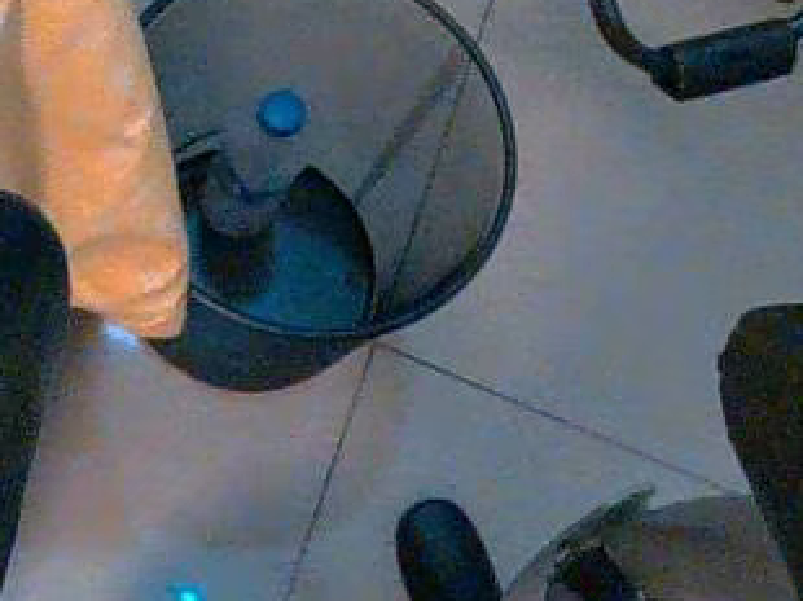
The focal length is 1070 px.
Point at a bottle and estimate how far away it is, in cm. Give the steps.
Position in the image: (257, 164)
Endpoints: (220, 142), (292, 183)
Apparent size = √((292 − 220)² + (183 − 142)²) = 83 px
Physical size ≈ 5.4 cm
Distance from the camera = focal length × physical size / apparent size = 1070 × 5.4 / 83 = 69.6 cm
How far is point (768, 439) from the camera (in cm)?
9.8
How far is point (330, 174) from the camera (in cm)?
77.8
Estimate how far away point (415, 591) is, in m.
0.733
